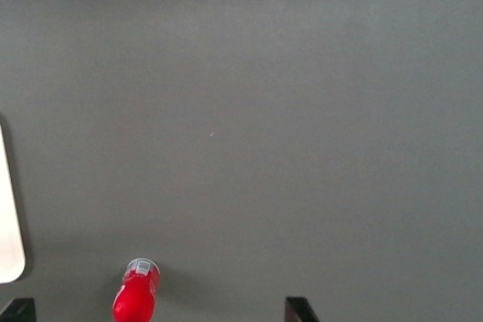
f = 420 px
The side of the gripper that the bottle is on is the left.
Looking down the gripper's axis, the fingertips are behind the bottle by 13.8in.
